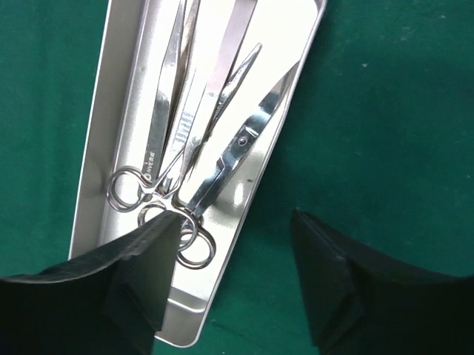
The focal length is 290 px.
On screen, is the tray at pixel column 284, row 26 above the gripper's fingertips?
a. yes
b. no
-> a.
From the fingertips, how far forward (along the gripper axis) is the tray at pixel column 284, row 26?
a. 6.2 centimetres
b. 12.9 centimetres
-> a.
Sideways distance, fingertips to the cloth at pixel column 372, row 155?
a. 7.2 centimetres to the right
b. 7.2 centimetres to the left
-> a.
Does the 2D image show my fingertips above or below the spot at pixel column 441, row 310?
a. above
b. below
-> a.
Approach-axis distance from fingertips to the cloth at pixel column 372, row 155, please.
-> 2.0 centimetres.
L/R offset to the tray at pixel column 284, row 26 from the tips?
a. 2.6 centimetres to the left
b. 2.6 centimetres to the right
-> b.
